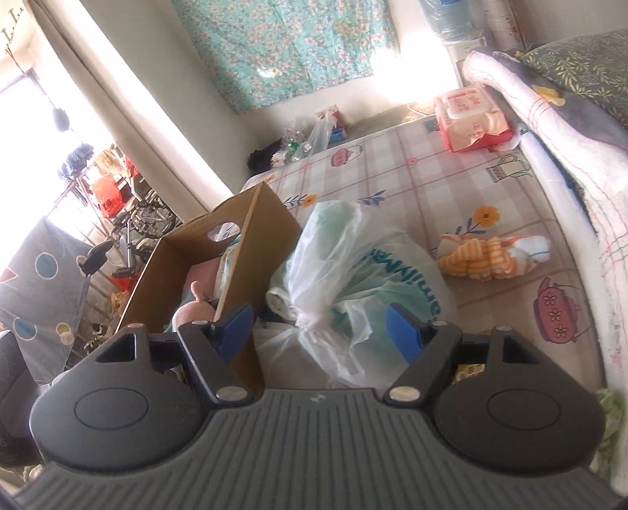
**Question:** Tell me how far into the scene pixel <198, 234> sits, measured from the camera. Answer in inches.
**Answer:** 21.9 in.

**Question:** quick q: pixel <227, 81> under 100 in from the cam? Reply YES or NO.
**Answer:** YES.

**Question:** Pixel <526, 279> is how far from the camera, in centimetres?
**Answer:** 25.3 cm.

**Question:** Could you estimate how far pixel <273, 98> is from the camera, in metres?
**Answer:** 1.832 m.

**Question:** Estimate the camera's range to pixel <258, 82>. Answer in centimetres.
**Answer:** 174.8 cm.

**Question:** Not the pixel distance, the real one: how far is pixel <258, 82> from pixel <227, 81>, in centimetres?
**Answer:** 23.7 cm.

